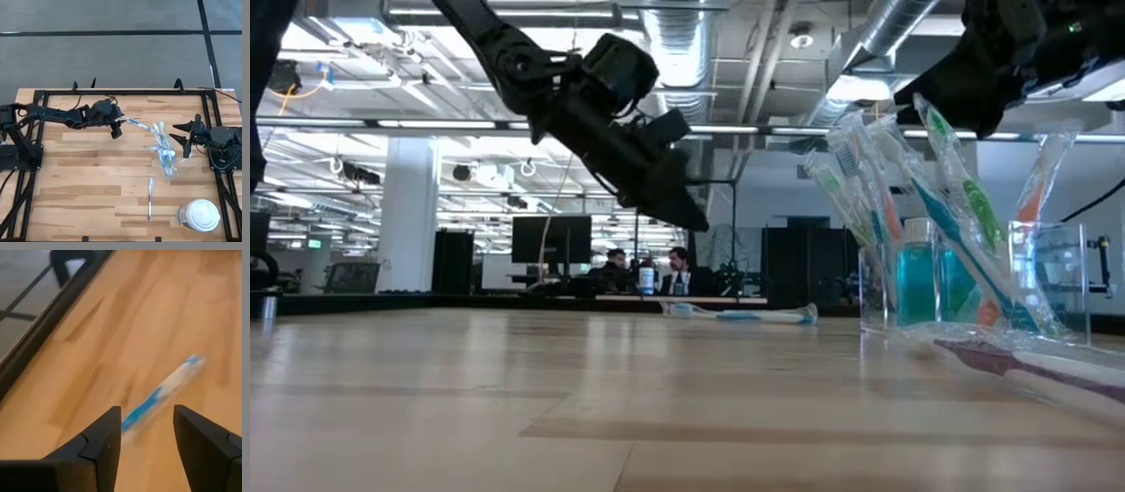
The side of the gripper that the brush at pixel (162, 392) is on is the right.
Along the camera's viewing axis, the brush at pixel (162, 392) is 23.2 cm out.
